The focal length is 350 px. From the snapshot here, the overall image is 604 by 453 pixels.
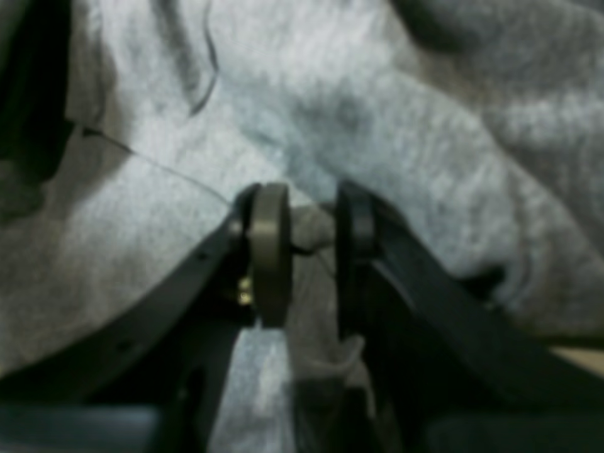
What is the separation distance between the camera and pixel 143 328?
6.2 cm

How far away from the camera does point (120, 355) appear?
2.19 inches

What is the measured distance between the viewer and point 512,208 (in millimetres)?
85

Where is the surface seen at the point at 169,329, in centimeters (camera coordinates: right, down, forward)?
(-2.4, 1.9, 6.2)

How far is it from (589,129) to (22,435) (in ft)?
0.409

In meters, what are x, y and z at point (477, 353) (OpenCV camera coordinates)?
(0.028, 0.020, 0.055)

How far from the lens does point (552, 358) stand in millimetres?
53

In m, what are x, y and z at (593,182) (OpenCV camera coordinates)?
(0.075, -0.011, 0.086)

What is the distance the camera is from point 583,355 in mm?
92

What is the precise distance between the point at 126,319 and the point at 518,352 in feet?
0.225

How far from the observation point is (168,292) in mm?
73

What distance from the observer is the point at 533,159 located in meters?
0.090

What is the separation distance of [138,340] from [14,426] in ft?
0.070

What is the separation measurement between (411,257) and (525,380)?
3.6cm

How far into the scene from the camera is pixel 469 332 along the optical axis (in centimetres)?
5.9

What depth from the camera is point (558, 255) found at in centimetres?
8.5
